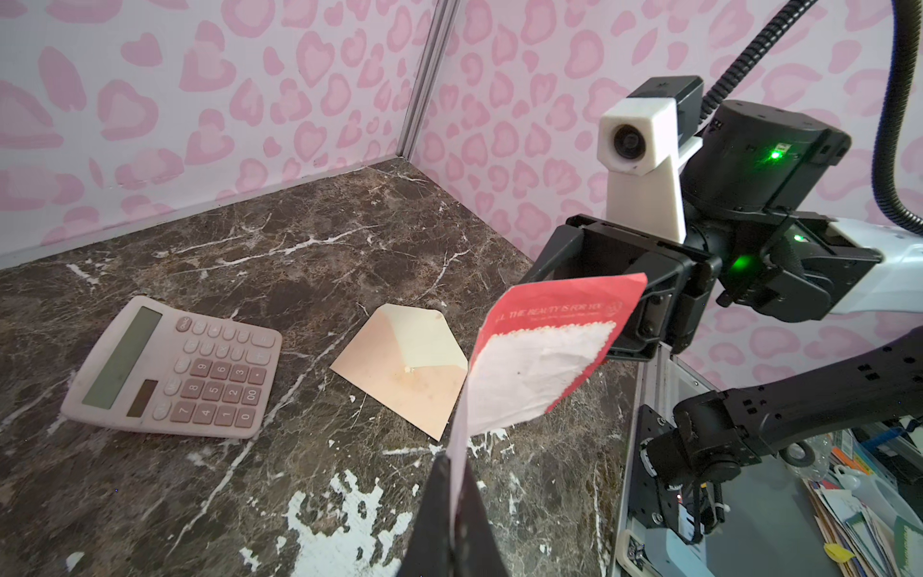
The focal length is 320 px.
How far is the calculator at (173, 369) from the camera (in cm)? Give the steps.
True size ≈ 11.6 cm
Opposite edges: (157, 432), (188, 312)
Size in pixels = √((188 − 157)² + (432 − 312)²) = 124 px
Depth = focal length × true size ÷ size in pixels = 320 × 11.6 ÷ 124 = 29.9 cm
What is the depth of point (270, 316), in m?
0.418
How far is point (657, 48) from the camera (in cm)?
54.9
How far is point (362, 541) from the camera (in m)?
0.311
